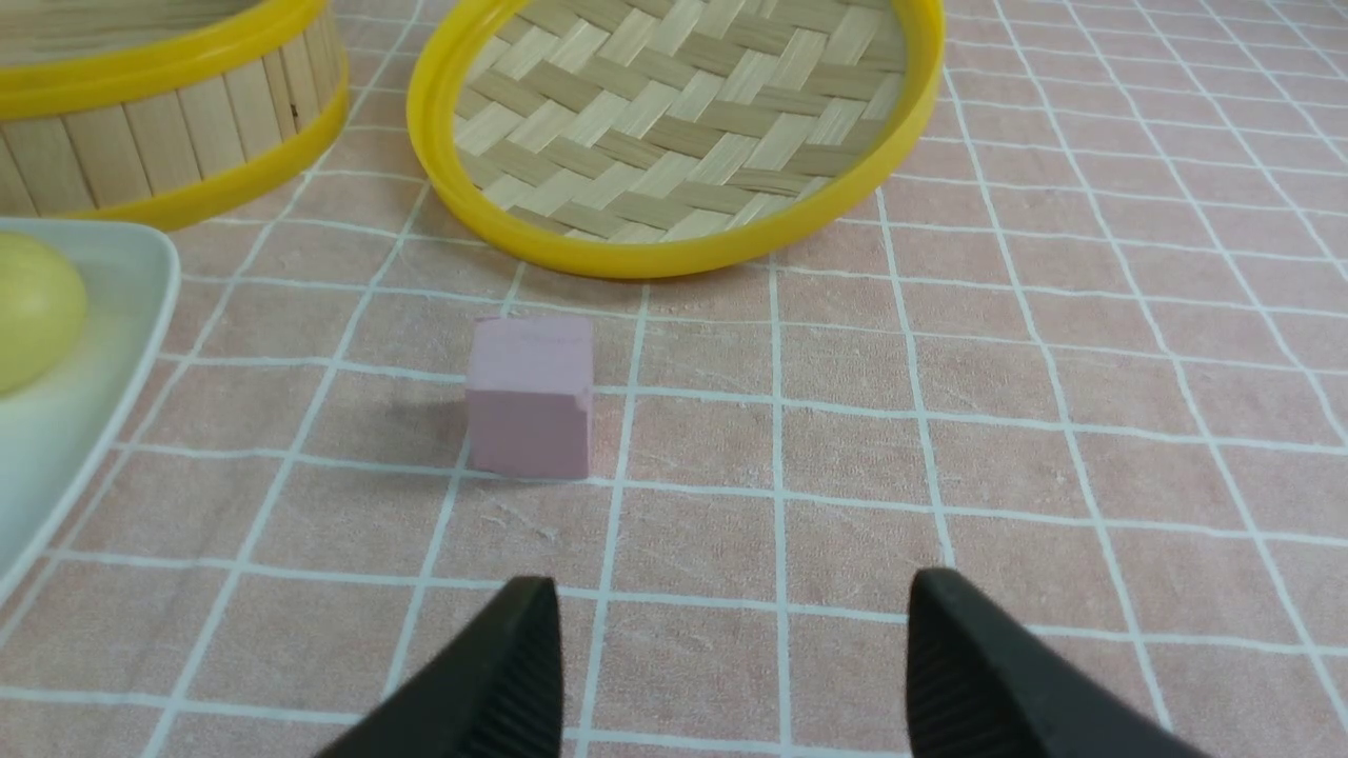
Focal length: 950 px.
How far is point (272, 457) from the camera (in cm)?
28.6
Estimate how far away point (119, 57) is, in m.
0.327
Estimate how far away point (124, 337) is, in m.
0.304
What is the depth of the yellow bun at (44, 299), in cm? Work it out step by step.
Physical span: about 4.1 cm
Opposite edges: (44, 243), (44, 377)
Apparent span = 377 - 243 = 134 px
Depth = focal length * physical span / apparent span = 950 * 4.1 / 134 = 29.1 cm
